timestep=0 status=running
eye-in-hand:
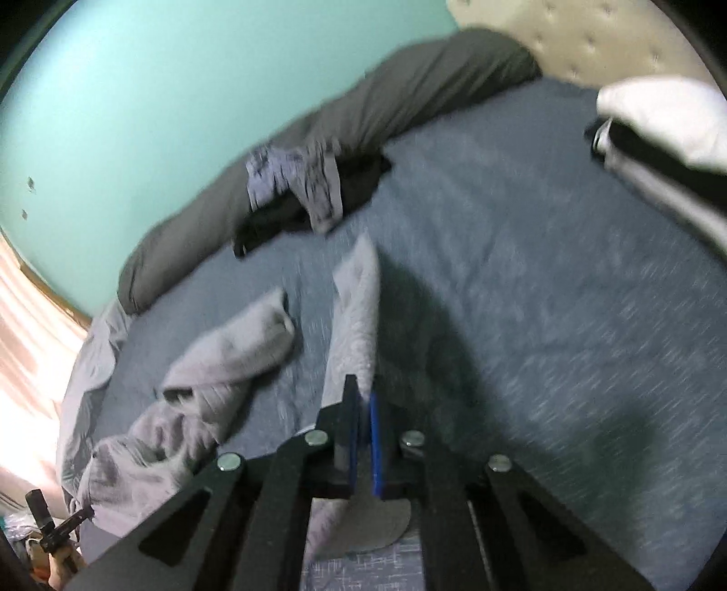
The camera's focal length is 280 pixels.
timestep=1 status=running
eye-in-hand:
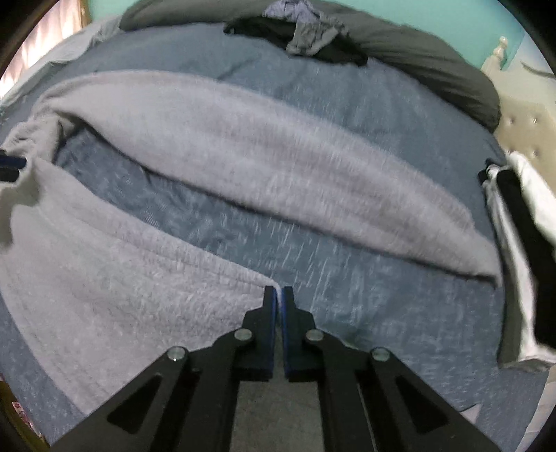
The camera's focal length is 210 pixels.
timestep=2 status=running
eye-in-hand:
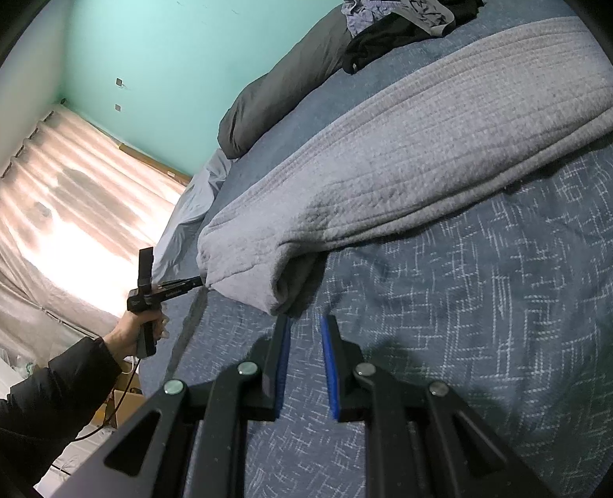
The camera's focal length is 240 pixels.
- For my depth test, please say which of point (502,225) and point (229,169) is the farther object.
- That would be point (229,169).
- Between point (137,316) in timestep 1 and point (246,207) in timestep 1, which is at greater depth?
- Point (246,207) in timestep 1, I'd say.
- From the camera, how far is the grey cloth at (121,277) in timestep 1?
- Roughly 12.8 centimeters from the viewpoint.
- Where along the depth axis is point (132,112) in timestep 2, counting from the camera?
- It's 127.0 centimeters away.
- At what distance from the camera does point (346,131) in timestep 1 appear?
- 24.3 centimeters.
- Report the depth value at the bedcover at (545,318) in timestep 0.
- 21.9 centimeters from the camera.
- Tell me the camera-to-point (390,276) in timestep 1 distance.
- It's 16.5 centimeters away.
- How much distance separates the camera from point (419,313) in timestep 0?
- I'd say 30.1 centimeters.
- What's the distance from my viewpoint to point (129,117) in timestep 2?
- That's 132.0 centimeters.
